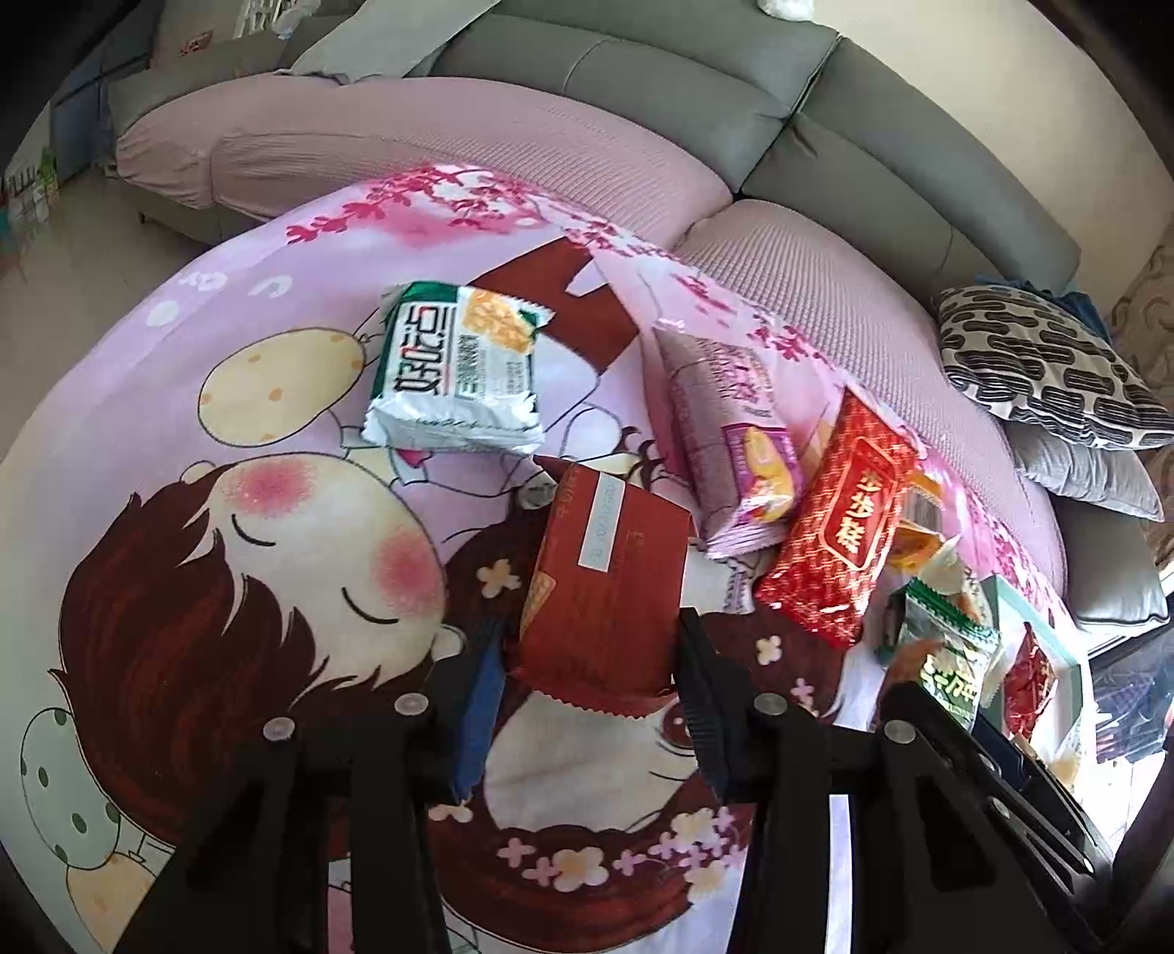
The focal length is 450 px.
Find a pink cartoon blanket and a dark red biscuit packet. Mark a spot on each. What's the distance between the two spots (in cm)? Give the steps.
Pink cartoon blanket: pixel (219, 587), depth: about 10.2 cm
Dark red biscuit packet: pixel (602, 587), depth: about 11.4 cm
Offset in the image plane: about 11.6 cm
Depth offset = 11.4 - 10.2 = 1.2 cm
Distance = sqrt(offset in the image plane^2 + depth offset^2) = sqrt(11.6^2 + 1.2^2) = 11.7 cm
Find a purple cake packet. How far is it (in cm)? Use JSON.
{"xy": [734, 448], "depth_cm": 16.8}
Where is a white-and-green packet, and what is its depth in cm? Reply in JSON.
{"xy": [459, 374], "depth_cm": 13.4}
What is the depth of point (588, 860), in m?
0.107
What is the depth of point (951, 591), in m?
0.164
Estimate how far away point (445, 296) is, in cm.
14.3
